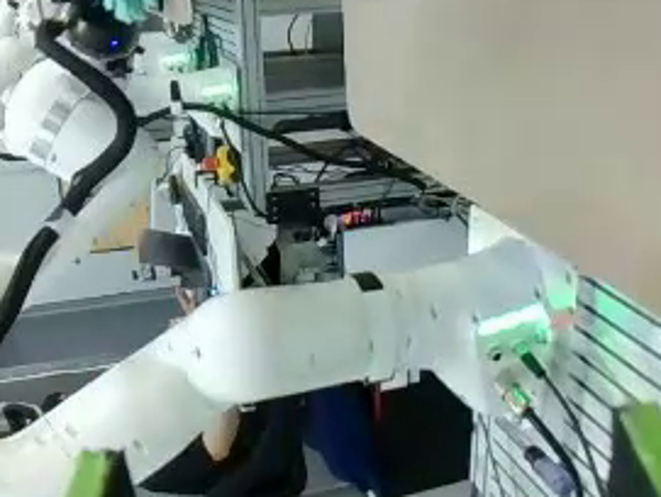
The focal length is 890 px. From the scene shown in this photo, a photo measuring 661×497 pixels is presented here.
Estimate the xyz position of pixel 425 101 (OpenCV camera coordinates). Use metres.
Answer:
(0.091, -0.140, 0.834)

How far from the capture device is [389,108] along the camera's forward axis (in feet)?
3.044

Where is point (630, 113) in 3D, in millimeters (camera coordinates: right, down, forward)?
(194, -85, 547)

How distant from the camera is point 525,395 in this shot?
0.898 m

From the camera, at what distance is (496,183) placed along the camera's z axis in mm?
724

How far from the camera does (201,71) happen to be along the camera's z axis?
262.7 centimetres

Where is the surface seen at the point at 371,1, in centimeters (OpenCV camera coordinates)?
(4.5, -26.5, 92.8)

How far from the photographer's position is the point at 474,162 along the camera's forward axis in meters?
0.754

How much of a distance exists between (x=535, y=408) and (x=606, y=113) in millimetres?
435

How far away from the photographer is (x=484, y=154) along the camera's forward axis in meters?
0.741

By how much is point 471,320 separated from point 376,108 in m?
0.253

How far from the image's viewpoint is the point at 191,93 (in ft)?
8.527

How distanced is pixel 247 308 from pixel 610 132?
1.303 feet

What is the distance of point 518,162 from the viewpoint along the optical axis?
68.6cm

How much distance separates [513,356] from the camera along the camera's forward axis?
0.887 meters
